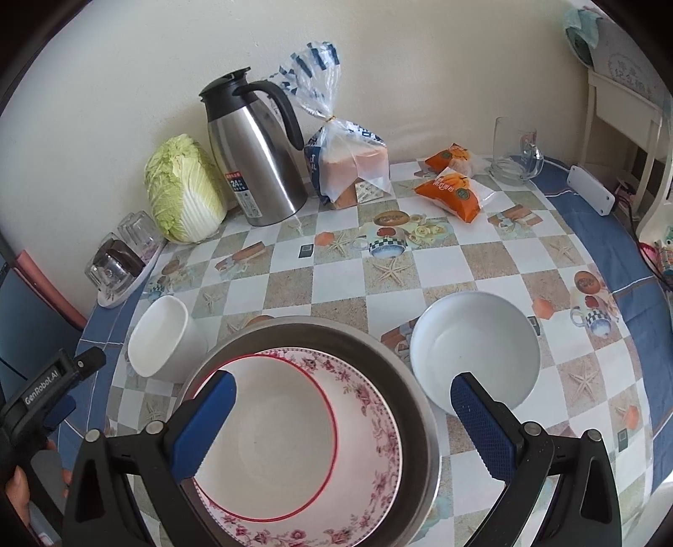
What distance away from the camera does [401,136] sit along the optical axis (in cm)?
44.2

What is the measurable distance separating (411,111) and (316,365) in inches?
19.07

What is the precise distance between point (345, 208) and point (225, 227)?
0.252 metres

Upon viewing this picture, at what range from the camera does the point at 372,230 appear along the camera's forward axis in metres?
0.364

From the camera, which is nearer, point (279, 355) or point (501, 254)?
point (279, 355)

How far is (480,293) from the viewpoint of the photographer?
0.210 metres

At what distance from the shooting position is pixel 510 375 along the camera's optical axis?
0.609 feet

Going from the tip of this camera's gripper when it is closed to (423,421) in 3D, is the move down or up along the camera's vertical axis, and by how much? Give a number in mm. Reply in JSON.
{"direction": "down", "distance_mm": 50}

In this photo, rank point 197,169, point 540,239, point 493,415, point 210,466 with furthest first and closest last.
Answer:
point 197,169
point 540,239
point 210,466
point 493,415

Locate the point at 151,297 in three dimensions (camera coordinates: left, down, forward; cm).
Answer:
(37.1, 0.2, 40.6)

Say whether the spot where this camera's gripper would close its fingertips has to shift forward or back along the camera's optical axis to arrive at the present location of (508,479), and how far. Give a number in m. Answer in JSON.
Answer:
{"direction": "back", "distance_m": 0.078}

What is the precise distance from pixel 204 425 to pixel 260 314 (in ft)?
0.827

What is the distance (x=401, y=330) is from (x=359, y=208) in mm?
229

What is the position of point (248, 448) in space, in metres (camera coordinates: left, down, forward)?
(0.082, 0.135, 0.191)

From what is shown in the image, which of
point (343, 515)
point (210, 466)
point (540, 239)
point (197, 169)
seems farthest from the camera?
point (197, 169)

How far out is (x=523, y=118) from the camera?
0.354 m

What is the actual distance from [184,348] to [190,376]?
57 mm

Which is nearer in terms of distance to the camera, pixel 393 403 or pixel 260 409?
pixel 393 403

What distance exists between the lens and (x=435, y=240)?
330mm

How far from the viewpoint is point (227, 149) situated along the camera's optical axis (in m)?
0.331

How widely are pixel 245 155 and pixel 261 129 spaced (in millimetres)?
48

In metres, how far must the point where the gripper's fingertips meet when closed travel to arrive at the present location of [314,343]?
0.090

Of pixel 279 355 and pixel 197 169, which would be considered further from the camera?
pixel 197 169

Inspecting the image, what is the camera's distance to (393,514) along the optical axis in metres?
0.125

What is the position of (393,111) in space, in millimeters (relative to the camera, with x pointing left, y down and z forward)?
(-102, -358, 398)

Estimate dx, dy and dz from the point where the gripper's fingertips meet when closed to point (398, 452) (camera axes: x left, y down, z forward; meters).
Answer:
(-0.038, 0.069, 0.021)

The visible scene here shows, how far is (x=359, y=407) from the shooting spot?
0.191 m
